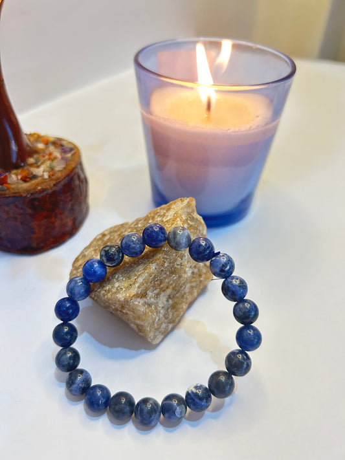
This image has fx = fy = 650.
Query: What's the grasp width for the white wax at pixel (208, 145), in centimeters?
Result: 5.2 centimeters.
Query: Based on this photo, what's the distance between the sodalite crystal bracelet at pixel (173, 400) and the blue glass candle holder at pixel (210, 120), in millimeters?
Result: 116 millimeters.
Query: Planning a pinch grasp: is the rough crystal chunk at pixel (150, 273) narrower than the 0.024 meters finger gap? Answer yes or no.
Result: No.
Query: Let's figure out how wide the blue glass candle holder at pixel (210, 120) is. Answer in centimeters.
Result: 7.9 centimeters.
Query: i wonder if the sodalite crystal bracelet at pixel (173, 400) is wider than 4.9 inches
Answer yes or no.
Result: No.
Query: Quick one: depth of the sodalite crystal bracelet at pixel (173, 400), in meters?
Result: 0.220 meters.
